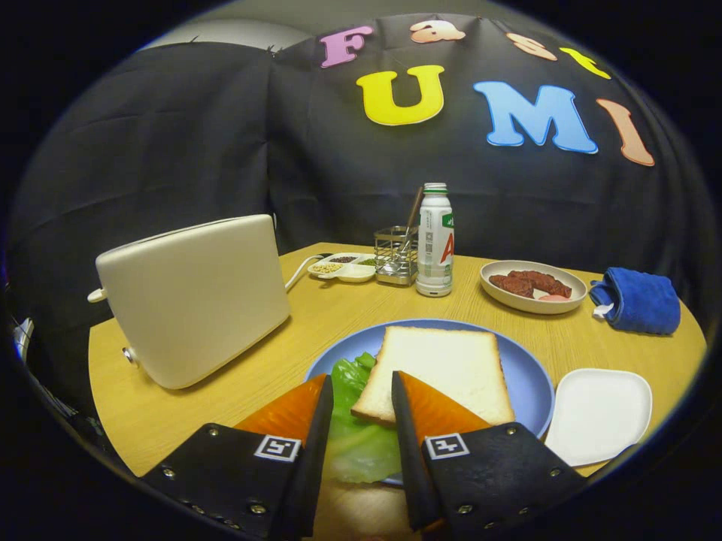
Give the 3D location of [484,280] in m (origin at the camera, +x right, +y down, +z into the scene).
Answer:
(0.200, 0.017, 0.363)

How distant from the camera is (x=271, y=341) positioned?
281mm

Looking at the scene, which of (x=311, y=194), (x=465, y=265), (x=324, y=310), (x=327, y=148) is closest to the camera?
(x=324, y=310)

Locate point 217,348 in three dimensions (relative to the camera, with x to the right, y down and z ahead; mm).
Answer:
(-151, 92, 216)

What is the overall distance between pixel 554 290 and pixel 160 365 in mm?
552

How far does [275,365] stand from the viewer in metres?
0.24

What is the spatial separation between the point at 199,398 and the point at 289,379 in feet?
0.34

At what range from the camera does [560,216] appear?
1.706 ft

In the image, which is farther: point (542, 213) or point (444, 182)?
point (444, 182)

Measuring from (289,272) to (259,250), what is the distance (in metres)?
0.29

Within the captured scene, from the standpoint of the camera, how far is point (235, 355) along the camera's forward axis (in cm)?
23.7

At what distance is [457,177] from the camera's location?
0.66 meters

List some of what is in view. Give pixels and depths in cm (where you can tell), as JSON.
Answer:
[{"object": "folded blue cloth", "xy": [636, 300]}, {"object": "empty white tray", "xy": [599, 413]}, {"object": "blue plate", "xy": [529, 379], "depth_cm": 15.5}, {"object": "metal utensil holder", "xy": [397, 255], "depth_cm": 45.2}, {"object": "white bottle", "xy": [435, 240], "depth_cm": 35.6}, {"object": "wooden table", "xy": [211, 406], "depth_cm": 16.7}]

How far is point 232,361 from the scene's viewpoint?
0.24m

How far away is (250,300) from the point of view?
0.25 m

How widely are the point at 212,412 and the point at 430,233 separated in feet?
1.24

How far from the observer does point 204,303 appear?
0.662 ft

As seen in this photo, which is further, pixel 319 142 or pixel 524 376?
pixel 319 142
